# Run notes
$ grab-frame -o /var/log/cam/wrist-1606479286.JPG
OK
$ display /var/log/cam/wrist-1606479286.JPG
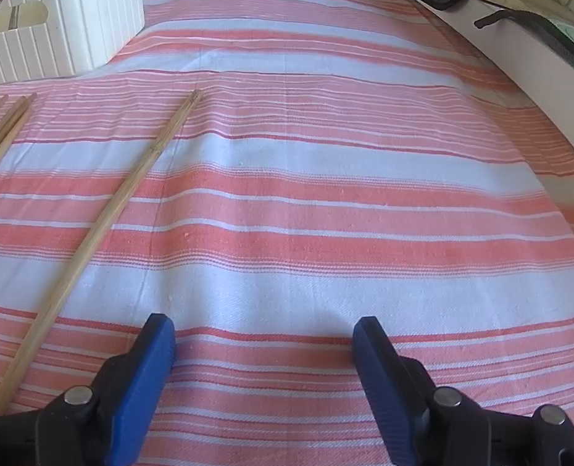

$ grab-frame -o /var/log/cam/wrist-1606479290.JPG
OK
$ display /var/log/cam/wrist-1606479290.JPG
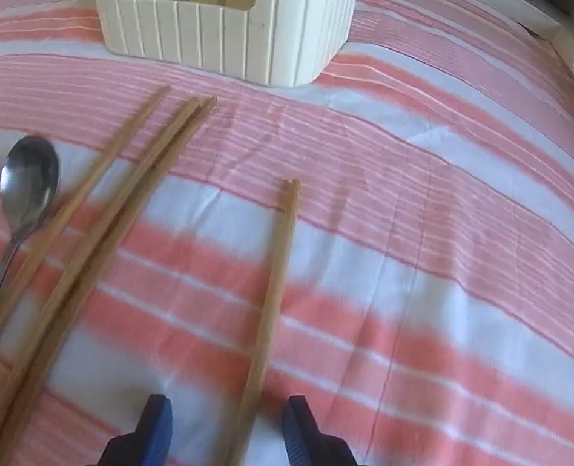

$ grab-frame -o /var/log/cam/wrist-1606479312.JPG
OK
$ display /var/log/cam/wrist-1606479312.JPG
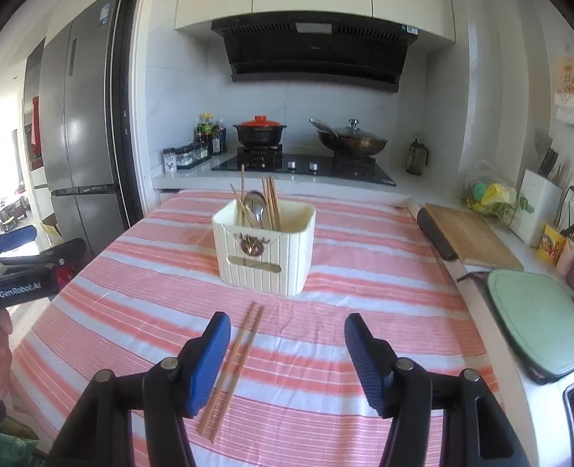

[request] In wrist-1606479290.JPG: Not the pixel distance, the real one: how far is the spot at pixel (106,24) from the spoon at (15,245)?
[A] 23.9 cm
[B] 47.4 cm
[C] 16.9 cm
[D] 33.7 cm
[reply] [C]
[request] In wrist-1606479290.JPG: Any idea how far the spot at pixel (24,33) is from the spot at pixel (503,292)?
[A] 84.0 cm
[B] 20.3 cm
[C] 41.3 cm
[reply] [C]
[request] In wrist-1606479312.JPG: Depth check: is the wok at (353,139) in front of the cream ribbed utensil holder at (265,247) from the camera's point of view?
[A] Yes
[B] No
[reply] [B]
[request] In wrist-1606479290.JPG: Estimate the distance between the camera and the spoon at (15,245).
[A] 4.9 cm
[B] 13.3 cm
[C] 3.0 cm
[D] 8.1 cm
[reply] [B]
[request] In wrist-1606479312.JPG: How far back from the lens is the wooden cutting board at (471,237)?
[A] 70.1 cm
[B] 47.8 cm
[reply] [B]
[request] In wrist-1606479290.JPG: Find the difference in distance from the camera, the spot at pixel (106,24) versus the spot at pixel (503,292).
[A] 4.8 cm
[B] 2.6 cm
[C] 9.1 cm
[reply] [A]
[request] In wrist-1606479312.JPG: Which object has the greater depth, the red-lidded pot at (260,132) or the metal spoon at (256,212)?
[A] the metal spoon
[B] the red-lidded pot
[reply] [B]
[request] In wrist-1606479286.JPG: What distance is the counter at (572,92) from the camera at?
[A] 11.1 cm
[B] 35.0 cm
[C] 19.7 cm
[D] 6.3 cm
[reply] [C]
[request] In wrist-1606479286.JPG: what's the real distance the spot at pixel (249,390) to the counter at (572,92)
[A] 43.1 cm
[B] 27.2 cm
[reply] [B]
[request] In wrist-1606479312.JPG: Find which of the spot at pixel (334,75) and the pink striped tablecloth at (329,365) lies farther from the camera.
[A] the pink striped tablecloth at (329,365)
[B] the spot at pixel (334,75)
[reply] [B]
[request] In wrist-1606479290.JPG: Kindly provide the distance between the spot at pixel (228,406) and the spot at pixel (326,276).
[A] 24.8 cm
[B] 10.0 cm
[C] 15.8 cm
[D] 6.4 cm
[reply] [D]
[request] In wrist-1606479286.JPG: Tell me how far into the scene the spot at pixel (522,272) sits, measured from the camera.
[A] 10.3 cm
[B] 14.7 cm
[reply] [B]
